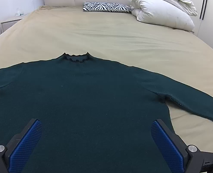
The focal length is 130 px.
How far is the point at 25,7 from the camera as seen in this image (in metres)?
1.590

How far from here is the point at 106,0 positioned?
163.6 cm

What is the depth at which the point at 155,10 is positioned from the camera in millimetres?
1072

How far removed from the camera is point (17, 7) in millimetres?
1513

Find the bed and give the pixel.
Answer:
(111, 34)

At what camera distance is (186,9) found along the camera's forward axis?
115.0cm

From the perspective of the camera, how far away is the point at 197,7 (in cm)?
169.5

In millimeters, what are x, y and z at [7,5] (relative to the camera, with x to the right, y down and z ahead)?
(-1545, -1282, 1379)

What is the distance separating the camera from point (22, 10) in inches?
62.74

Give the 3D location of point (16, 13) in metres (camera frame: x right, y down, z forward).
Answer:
(-1.454, -1.194, 1.554)

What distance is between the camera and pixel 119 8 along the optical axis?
4.664 feet
